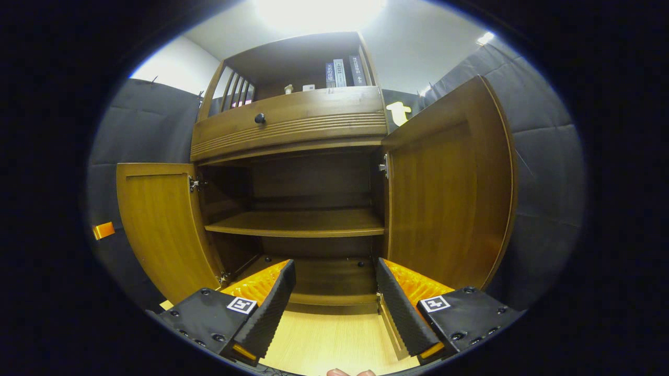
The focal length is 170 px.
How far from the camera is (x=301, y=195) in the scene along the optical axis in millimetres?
706

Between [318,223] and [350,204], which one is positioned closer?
[318,223]

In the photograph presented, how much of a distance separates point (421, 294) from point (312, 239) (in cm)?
72.8

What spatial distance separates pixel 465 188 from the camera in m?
0.111

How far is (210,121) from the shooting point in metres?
0.362

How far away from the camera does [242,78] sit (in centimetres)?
54.9

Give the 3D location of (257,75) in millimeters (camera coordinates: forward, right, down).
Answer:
(587, -392, -667)

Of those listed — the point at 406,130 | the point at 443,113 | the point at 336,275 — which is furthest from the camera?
the point at 336,275

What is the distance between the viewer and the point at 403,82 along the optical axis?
1.151 meters

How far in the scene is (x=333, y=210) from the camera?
0.612m

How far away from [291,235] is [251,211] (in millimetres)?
366

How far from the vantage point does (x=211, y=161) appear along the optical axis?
1.229 feet

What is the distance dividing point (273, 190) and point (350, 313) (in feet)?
2.135

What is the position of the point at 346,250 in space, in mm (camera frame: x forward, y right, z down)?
(763, 52, 320)

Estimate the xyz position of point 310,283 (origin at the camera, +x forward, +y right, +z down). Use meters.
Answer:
(0.533, -0.091, 0.384)

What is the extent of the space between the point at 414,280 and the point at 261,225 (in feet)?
1.448

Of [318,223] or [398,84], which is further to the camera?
[398,84]

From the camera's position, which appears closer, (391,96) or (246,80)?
(246,80)

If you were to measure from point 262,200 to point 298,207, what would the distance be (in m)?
0.175

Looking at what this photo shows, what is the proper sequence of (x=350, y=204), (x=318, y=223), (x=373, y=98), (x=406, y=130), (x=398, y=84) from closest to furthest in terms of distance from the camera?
(x=406, y=130) → (x=373, y=98) → (x=318, y=223) → (x=350, y=204) → (x=398, y=84)

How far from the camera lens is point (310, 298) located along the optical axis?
0.441 meters

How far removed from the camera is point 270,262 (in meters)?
0.701

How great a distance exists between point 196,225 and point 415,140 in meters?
0.591
